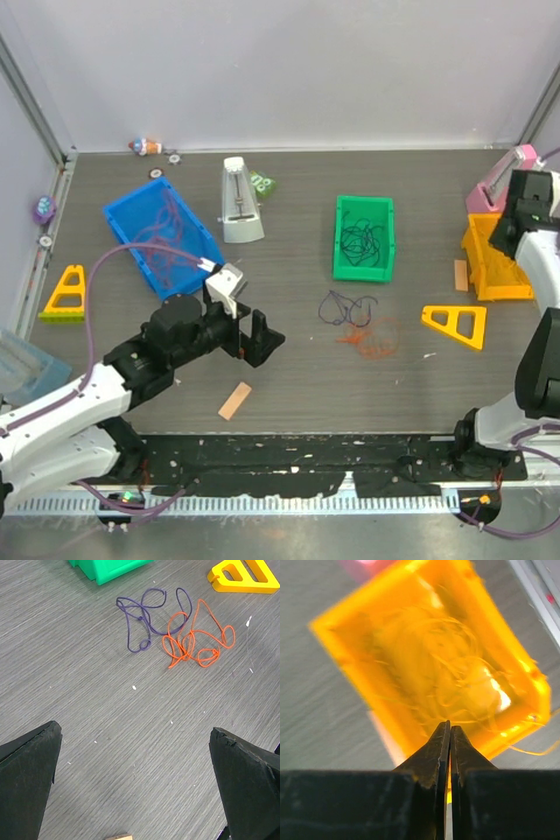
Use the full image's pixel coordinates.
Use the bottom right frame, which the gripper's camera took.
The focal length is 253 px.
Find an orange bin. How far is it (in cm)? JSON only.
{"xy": [524, 685], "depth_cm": 21.1}
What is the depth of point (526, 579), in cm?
27.8
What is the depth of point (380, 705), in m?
0.19
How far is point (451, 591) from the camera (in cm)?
23.0
